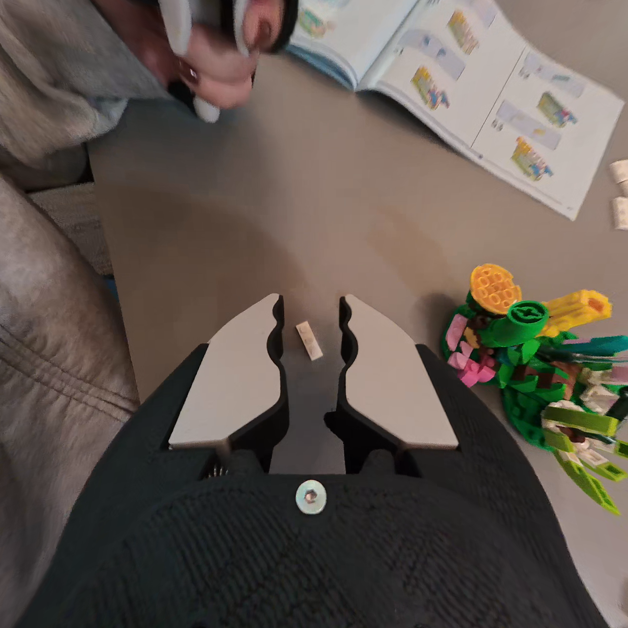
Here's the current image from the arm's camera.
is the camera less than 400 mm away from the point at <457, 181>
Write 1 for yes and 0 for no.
1
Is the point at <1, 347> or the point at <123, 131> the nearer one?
The point at <1, 347> is in front.
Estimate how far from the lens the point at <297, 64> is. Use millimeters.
The depth is 204 mm.
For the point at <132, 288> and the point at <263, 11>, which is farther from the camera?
My answer is the point at <132, 288>.
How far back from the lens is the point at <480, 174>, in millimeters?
The camera is 200 mm from the point at <480, 174>.
